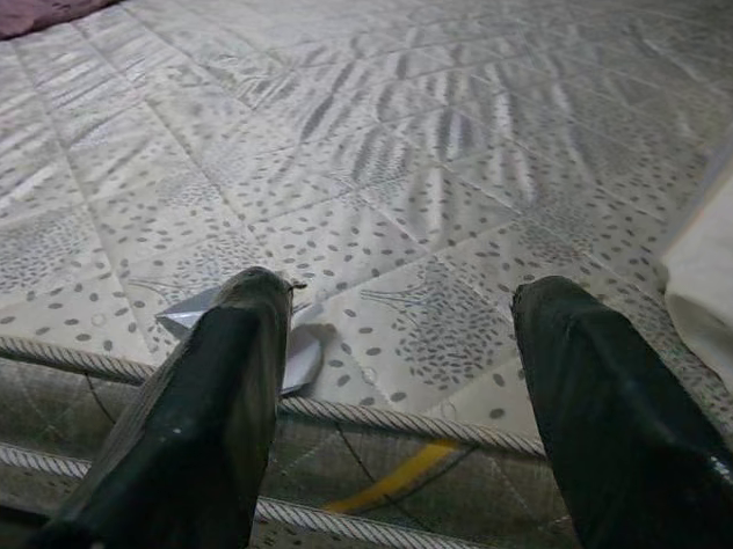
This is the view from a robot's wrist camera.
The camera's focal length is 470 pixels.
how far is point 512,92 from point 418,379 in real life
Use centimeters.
46.1

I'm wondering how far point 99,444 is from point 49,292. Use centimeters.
11.3

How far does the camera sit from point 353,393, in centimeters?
26.5

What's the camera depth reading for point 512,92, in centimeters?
59.4

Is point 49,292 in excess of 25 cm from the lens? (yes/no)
Yes.

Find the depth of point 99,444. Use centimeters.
27.7

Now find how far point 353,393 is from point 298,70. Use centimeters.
50.7

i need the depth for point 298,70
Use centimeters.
63.1

